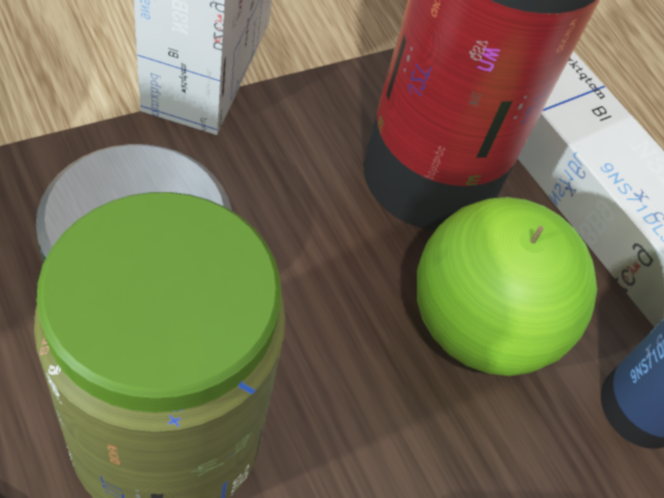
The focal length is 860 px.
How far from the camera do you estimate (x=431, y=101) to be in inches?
14.83

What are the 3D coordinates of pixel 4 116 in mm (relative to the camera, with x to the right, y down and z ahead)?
(-167, -68, 447)

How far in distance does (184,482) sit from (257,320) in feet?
0.26

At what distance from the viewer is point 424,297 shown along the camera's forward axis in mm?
378

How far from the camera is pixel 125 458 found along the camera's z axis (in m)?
0.28

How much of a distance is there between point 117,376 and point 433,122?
0.652ft

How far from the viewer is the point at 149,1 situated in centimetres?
39.5

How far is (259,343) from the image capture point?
0.26m

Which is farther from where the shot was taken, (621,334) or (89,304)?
(621,334)

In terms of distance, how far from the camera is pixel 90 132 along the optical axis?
1.474ft

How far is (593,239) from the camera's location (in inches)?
17.73

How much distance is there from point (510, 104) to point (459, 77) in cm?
2.7

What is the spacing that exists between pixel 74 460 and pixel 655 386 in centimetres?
23.9

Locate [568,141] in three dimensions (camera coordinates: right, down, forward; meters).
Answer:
(0.123, -0.056, 0.441)

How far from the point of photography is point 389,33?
52.4 centimetres

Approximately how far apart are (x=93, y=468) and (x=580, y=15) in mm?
249

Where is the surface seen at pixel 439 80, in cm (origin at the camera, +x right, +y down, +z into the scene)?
(4.6, -7.2, 36.5)

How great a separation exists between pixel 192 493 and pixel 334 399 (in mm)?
91

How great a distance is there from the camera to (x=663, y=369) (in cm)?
35.5
